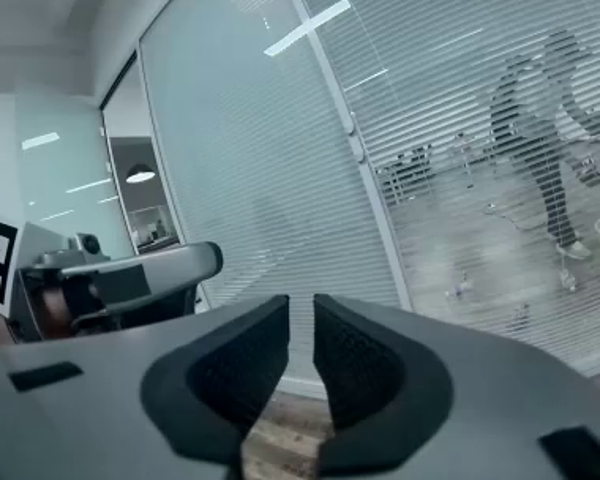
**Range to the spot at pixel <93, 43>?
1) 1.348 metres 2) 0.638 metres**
1

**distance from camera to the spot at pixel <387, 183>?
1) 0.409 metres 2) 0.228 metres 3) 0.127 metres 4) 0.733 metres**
4

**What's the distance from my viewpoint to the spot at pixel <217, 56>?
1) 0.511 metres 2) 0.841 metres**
2

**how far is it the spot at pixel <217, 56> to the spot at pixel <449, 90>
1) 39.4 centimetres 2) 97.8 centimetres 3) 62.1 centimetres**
2

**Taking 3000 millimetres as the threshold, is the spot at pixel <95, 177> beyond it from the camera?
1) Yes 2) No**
2

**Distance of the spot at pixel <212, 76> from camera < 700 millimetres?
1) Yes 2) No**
2

